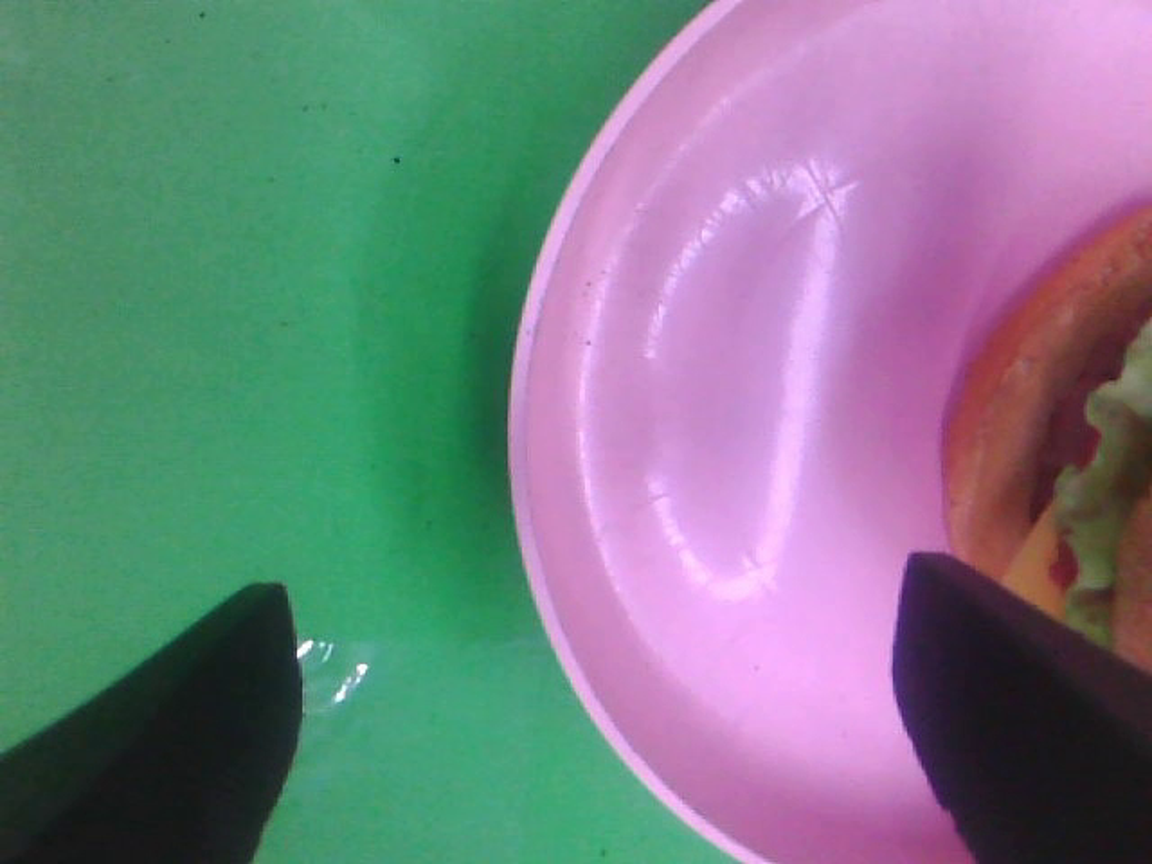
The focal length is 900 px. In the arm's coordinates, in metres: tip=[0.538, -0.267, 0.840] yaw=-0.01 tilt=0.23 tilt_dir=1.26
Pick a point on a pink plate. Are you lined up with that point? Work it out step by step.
Pink plate: pixel (805, 215)
Going straight down, the gripper lands at: (548, 513)
Offset right in the image ≈ 0.052 m
Offset up in the image ≈ 0.060 m
Image right, in the arm's axes = (cos(yaw), sin(yaw)) = (cos(-0.01), sin(-0.01)) = (1.000, -0.010)
Image up, in the arm's axes = (-sin(yaw), cos(yaw)) = (0.010, 1.000)
Move = offset right × image right + offset up × image up = 0.052 × (1.000, -0.010) + 0.060 × (0.010, 1.000) = (0.053, 0.059) m
Target = tip + move = (0.538, -0.267) + (0.053, 0.059) = (0.591, -0.208) m
Length of the move = √(0.053² + 0.059²) = 0.079 m
Lined up (within 0.02 m)? 0.079 ≥ 0.02, so no
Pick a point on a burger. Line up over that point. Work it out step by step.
Burger: pixel (1050, 414)
Going straight down, the gripper lands at: (548, 513)
Offset right in the image ≈ 0.102 m
Offset up in the image ≈ 0.020 m
Image right, in the arm's axes = (cos(yaw), sin(yaw)) = (cos(-0.01), sin(-0.01)) = (1.000, -0.010)
Image up, in the arm's axes = (-sin(yaw), cos(yaw)) = (0.010, 1.000)
Move = offset right × image right + offset up × image up = 0.102 × (1.000, -0.010) + 0.020 × (0.010, 1.000) = (0.102, 0.019) m
Target = tip + move = (0.538, -0.267) + (0.102, 0.019) = (0.640, -0.248) m
Length of the move = √(0.102² + 0.019²) = 0.104 m
Lined up before the move (within 0.02 m)? 0.104 ≥ 0.02, so no
